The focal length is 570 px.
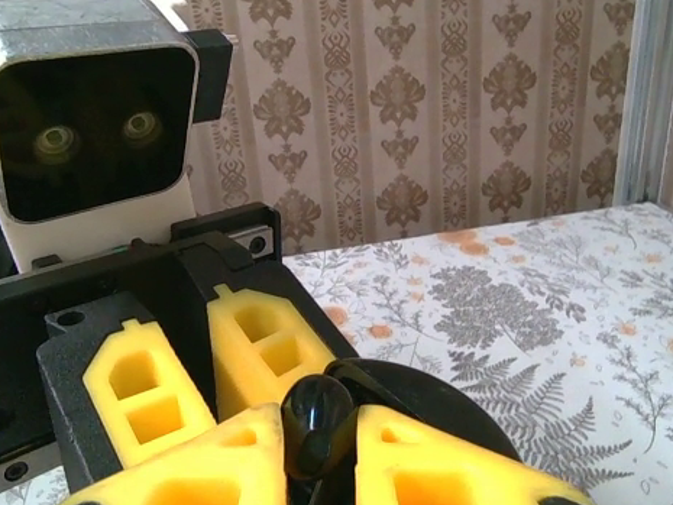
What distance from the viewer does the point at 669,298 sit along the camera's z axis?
524mm

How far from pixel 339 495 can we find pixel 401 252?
1.870 ft

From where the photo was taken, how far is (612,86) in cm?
72.5

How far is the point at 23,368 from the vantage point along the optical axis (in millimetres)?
136

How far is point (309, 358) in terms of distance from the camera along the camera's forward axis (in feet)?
0.430

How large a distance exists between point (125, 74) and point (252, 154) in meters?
0.587

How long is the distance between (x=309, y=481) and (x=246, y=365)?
44mm

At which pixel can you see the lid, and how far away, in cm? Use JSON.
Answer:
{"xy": [468, 404], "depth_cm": 10.0}

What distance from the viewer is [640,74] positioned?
70.8 centimetres

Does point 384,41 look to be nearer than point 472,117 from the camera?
Yes

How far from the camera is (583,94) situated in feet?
2.373

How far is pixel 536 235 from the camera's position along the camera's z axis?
66.3 cm

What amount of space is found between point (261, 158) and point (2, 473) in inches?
22.41

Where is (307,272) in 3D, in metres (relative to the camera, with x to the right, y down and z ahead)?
(-0.032, 0.022, 0.626)

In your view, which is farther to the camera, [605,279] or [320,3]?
[320,3]

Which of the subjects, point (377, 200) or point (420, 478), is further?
point (377, 200)

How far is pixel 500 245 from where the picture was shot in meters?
0.647

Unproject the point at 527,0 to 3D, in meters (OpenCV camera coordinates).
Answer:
(0.227, -0.299, 0.662)
